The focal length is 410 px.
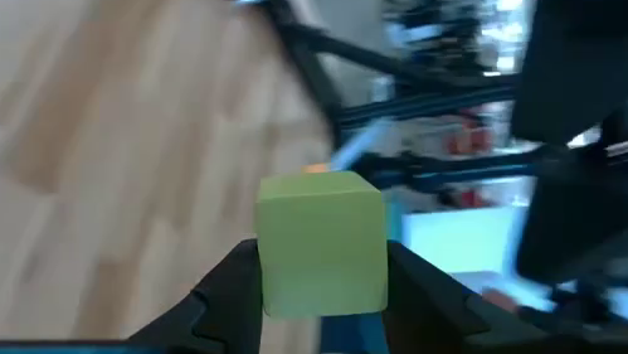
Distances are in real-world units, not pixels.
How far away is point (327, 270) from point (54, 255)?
0.218 meters

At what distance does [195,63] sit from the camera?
1.307ft

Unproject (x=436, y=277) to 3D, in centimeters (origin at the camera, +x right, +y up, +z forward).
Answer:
(2.5, -2.1, 8.5)

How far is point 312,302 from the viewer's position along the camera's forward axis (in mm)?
92

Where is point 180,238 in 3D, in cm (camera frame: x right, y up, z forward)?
(-11.6, -5.3, 34.4)

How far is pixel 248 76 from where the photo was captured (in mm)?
499

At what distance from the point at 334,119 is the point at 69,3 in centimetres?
53.5

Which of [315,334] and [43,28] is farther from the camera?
[315,334]

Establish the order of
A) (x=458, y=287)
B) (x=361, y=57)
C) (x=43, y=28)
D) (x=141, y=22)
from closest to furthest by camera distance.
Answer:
(x=458, y=287)
(x=43, y=28)
(x=141, y=22)
(x=361, y=57)

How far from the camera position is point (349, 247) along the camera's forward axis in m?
0.091

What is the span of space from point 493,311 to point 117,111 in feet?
0.977

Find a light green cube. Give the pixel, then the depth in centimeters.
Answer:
[321, 245], 9.1 centimeters

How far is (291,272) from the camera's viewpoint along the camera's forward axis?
0.091 m

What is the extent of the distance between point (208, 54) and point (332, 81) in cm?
34.5

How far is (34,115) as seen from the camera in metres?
0.236

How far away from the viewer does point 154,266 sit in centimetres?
31.1

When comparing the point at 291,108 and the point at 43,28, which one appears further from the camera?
the point at 291,108

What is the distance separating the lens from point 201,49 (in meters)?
0.413
